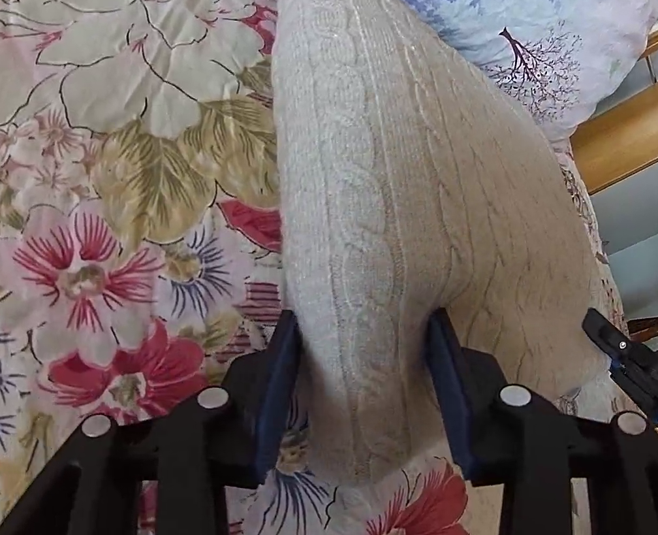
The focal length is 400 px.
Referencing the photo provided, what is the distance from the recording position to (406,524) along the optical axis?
0.417 ft

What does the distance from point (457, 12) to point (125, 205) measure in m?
0.235

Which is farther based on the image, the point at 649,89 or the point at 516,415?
the point at 649,89

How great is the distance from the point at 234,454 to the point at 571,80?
1.222 ft

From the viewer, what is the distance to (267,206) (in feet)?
0.437

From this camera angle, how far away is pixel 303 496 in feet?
0.362

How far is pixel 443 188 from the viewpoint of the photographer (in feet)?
0.403

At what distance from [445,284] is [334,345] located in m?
0.038

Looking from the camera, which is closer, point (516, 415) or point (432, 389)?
point (516, 415)

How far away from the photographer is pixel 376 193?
105mm

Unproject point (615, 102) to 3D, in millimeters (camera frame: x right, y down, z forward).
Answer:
(1148, -642, 1210)

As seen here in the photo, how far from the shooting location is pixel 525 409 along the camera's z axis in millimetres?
71

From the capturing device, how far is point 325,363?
0.101 m

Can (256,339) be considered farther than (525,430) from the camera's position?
Yes

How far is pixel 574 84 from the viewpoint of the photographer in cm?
28.6

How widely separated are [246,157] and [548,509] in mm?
131

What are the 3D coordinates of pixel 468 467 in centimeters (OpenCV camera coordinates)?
(2.6, 3.9, 6.8)

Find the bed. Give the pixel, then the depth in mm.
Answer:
[59,138], 90 mm
